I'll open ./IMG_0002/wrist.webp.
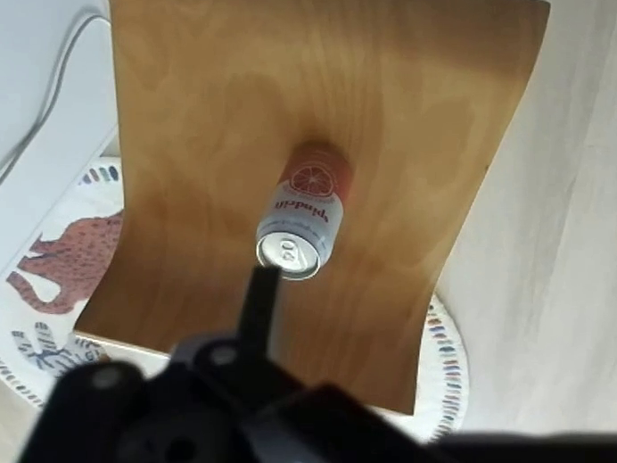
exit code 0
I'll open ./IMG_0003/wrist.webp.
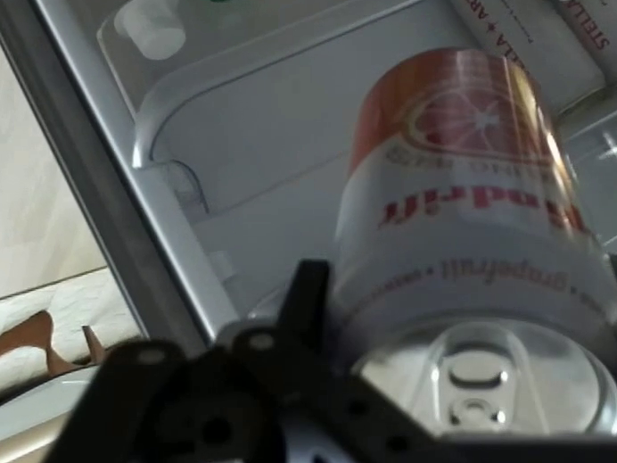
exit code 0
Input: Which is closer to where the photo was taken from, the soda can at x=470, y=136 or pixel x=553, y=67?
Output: The soda can at x=470, y=136
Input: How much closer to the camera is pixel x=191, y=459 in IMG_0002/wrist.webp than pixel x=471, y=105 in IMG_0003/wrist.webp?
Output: 0.05 m
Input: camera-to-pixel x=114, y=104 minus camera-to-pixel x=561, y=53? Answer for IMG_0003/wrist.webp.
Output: -0.07 m
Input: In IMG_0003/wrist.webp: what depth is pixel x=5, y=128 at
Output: 1.92 m
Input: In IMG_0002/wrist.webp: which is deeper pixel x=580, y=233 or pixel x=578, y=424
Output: Pixel x=578, y=424
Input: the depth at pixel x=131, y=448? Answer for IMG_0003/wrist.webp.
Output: 0.09 m
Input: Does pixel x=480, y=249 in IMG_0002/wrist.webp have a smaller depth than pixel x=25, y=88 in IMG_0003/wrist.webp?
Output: No
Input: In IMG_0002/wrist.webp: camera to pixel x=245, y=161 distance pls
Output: 0.64 m
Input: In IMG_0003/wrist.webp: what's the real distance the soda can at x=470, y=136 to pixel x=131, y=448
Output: 0.10 m
